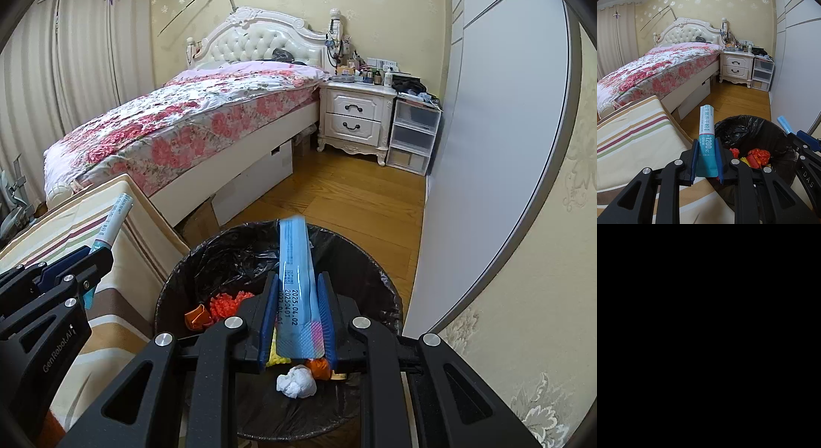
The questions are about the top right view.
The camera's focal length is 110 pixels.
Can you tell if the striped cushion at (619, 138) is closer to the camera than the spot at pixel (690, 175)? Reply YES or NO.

NO

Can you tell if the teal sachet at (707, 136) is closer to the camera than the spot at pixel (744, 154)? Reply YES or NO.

YES

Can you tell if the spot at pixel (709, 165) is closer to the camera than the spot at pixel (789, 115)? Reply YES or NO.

YES

